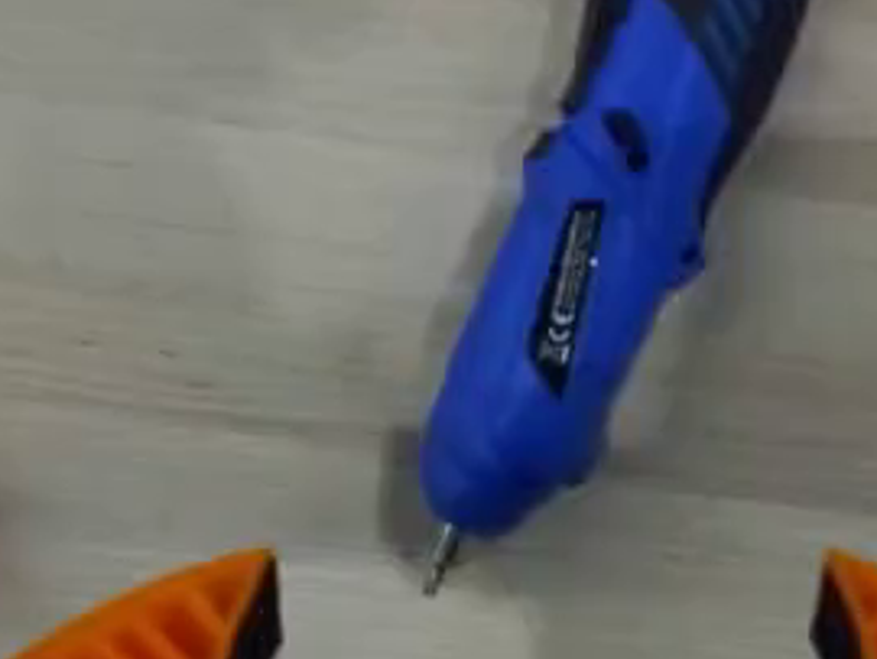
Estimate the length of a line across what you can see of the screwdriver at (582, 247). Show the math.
True size ~ 5.1 cm
Endpoints: (510, 219), (683, 287)
Size in the image = sqrt((683 - 510)**2 + (287 - 219)**2) = 186 px
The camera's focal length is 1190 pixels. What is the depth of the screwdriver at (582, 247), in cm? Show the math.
Depth = focal length * true size / size in the image = 1190 * 5.1 / 186 = 32.6 cm
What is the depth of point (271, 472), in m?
0.367
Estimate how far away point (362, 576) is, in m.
0.372
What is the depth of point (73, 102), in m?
0.356
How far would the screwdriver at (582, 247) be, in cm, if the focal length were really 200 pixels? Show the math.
Depth = focal length * true size / size in the image = 200 * 5.1 / 186 = 5.5 cm
